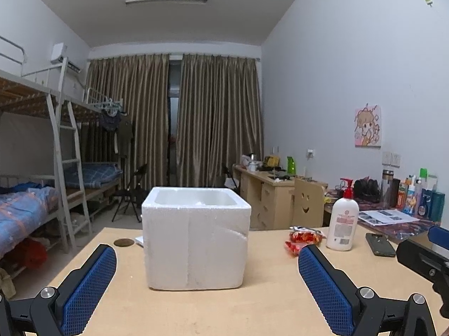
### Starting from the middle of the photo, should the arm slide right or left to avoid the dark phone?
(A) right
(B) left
B

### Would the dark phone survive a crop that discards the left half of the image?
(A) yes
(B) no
A

